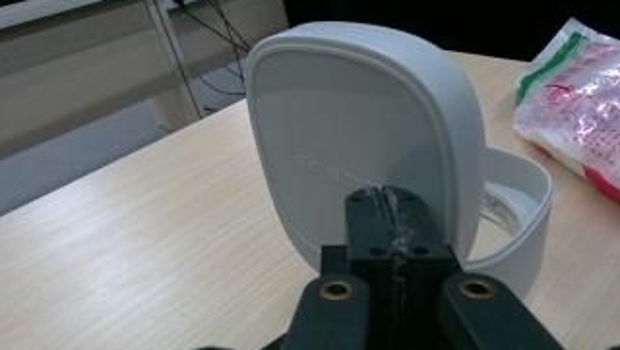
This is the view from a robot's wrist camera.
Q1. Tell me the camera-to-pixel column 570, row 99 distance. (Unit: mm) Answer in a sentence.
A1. The z-distance from the camera to pixel column 570, row 99 is 304 millimetres.

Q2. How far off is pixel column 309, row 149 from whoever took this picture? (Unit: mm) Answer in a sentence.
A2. The z-distance from the camera to pixel column 309, row 149 is 130 millimetres.

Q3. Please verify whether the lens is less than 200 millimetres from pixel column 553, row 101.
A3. No.

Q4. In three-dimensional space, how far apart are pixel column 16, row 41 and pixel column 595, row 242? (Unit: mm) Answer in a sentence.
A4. From pixel column 16, row 41 to pixel column 595, row 242 it is 1731 millimetres.

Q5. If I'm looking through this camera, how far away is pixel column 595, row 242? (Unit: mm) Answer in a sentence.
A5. Pixel column 595, row 242 is at a depth of 249 millimetres.

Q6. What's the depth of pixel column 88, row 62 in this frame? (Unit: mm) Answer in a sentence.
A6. Pixel column 88, row 62 appears at a camera distance of 1609 millimetres.

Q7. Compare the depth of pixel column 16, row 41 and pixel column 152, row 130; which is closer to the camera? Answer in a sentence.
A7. Of pixel column 16, row 41 and pixel column 152, row 130, the one in front from the camera's view is pixel column 16, row 41.

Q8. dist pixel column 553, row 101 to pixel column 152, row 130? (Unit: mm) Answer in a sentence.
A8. Going straight from pixel column 553, row 101 to pixel column 152, row 130 covers 2312 millimetres.

